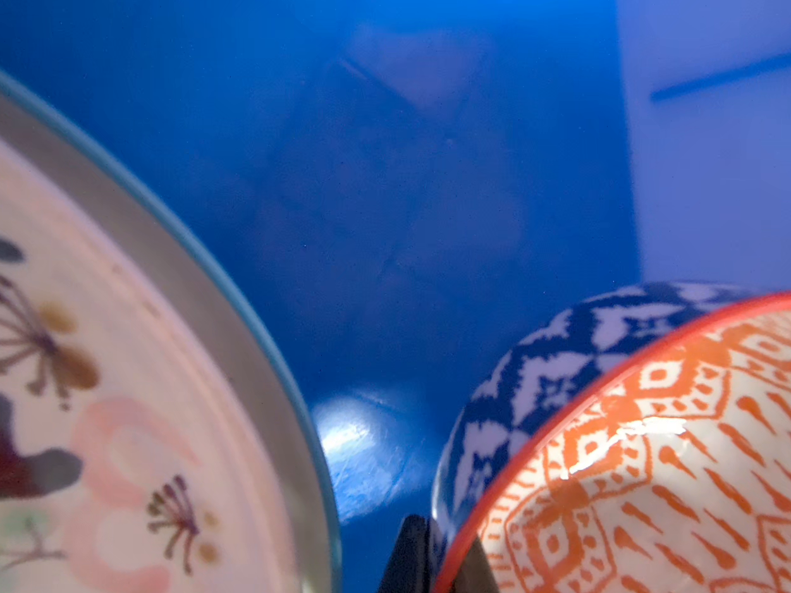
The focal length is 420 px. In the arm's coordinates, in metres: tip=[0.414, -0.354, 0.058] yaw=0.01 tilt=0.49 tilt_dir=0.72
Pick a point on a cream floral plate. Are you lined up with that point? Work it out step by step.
Cream floral plate: pixel (92, 501)
Going straight down, the gripper lands at: (387, 452)
Gap right in the image: about -0.061 m
Gap up in the image: about 0.021 m, after correcting for the viewing angle (in raw pixels, the point is below the landing spot)
Image right, in the arm's axes = (cos(yaw), sin(yaw)) = (cos(0.01), sin(0.01)) = (1.000, 0.010)
Image up, in the arm's axes = (-sin(yaw), cos(yaw)) = (-0.010, 1.000)
Move = gap right * image right + gap up * image up = -0.061 * (1.000, 0.010) + 0.021 * (-0.010, 1.000) = (-0.061, 0.020) m
Goal = tip + move = (0.414, -0.354) + (-0.061, 0.020) = (0.353, -0.334) m
Length of the move = sqrt((-0.061)^2 + 0.020^2) = 0.064 m
Lined up (within 0.02 m)? 0.064 >= 0.02, so no
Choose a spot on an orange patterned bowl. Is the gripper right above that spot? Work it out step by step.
Orange patterned bowl: pixel (669, 521)
Going straight down, the gripper lands at: (387, 452)
Gap right in the image: about 0.079 m
Gap up in the image: about -0.021 m
Image right, in the arm's axes = (cos(yaw), sin(yaw)) = (cos(0.01), sin(0.01)) = (1.000, 0.010)
Image up, in the arm's axes = (-sin(yaw), cos(yaw)) = (-0.010, 1.000)
Move = gap right * image right + gap up * image up = 0.079 * (1.000, 0.010) + (-0.021) * (-0.010, 1.000) = (0.079, -0.020) m
Goal = tip + move = (0.414, -0.354) + (0.079, -0.020) = (0.493, -0.374) m
Length of the move = sqrt(0.079^2 + (-0.020)^2) = 0.081 m
Lined up (within 0.02 m)? 0.081 >= 0.02, so no
